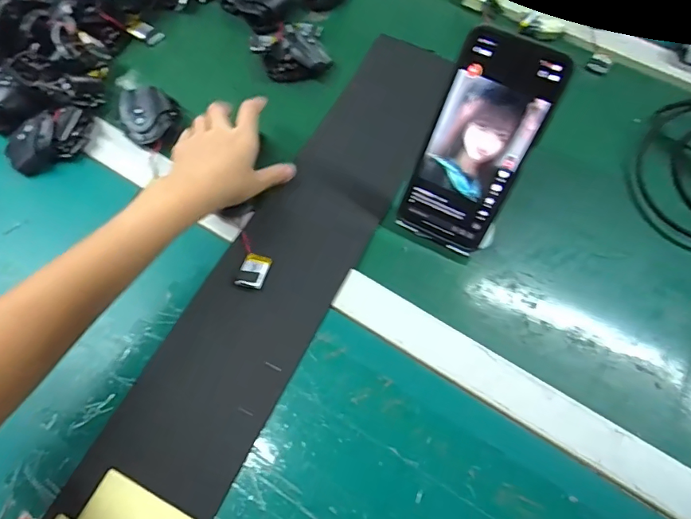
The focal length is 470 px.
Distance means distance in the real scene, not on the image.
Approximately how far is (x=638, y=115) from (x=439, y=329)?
33.9cm

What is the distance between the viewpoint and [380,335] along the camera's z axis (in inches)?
15.81

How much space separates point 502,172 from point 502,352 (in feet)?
0.494

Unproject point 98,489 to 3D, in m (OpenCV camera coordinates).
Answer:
(-0.181, 0.169, 0.342)

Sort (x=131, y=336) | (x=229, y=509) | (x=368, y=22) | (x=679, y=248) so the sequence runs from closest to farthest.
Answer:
(x=229, y=509)
(x=131, y=336)
(x=679, y=248)
(x=368, y=22)

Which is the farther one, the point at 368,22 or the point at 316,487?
the point at 368,22

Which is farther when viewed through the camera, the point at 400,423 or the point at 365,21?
the point at 365,21

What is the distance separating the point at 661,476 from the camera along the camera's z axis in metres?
0.349

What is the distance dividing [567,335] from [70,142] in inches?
19.68

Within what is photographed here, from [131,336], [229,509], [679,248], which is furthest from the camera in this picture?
[679,248]

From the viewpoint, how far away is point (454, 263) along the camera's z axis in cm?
43.4

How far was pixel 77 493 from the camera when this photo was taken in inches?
13.35

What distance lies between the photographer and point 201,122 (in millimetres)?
420

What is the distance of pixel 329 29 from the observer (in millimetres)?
576

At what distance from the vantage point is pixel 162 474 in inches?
13.75

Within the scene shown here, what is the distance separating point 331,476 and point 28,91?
0.461 meters

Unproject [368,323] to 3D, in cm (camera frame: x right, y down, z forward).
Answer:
(2.0, 5.6, 40.5)

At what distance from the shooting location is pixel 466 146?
385mm

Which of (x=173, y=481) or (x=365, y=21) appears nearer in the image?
(x=173, y=481)

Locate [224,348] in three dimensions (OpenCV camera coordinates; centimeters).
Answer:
(-10.1, 7.4, 38.7)

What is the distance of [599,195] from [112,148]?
1.624 feet

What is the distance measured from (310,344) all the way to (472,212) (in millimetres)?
181

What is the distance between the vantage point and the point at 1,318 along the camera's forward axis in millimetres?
272
